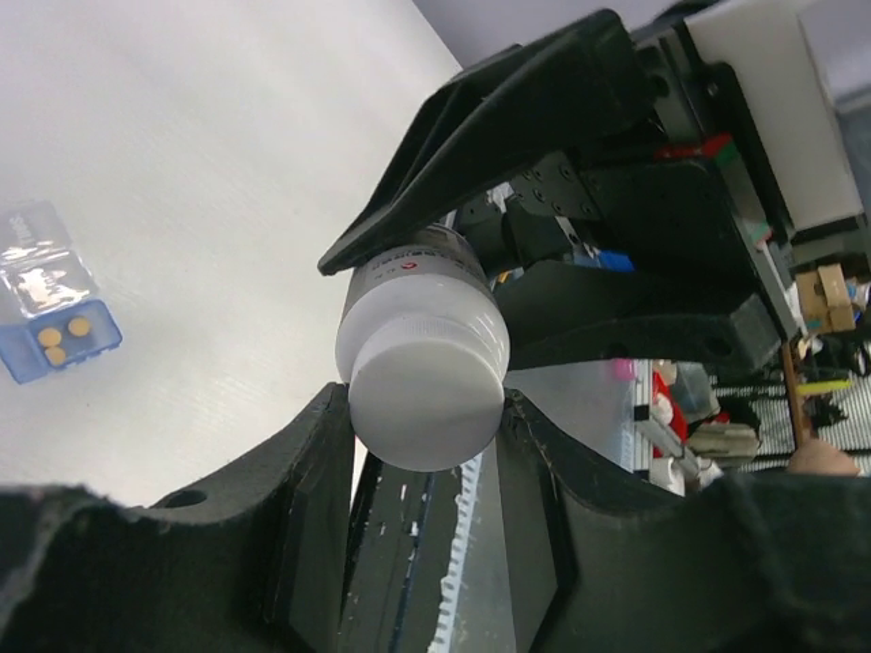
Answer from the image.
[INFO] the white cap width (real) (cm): 4
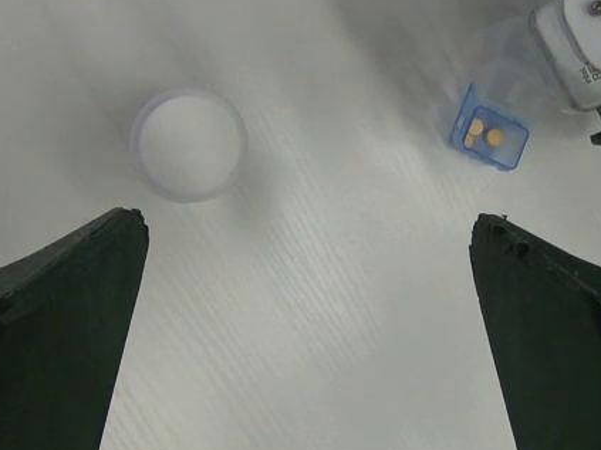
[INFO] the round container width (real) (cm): 4
